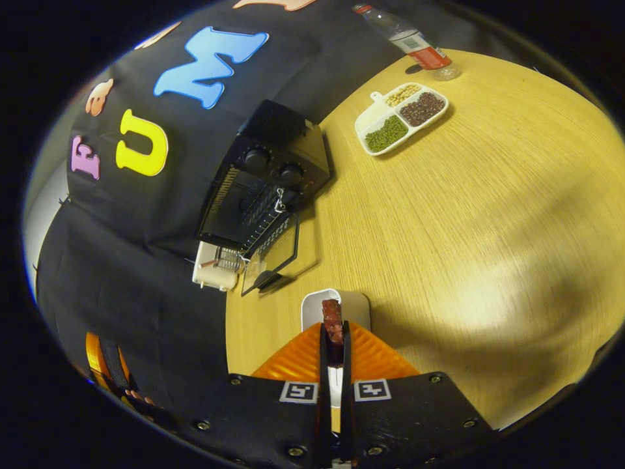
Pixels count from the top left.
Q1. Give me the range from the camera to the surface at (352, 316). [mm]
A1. About 177 millimeters from the camera.

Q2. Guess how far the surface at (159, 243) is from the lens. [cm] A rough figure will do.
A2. Close to 96 centimeters.

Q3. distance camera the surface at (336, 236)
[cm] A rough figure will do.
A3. Roughly 29 centimeters.

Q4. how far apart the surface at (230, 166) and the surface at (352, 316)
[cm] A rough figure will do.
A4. Best guess: 28 centimeters.

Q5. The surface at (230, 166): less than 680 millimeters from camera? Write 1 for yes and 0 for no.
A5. 1

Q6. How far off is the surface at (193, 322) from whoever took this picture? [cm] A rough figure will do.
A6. Roughly 116 centimeters from the viewpoint.

